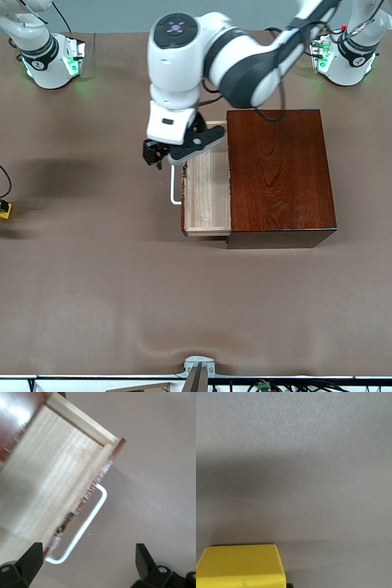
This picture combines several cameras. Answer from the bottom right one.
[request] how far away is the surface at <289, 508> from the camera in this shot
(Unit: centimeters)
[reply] 16 cm
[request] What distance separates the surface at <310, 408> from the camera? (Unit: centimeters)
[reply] 15 cm
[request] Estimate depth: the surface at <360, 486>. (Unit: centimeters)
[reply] 17 cm
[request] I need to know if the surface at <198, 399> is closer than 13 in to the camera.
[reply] yes
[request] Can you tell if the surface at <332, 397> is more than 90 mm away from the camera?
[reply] yes
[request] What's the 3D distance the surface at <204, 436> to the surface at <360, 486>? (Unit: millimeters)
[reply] 105 mm
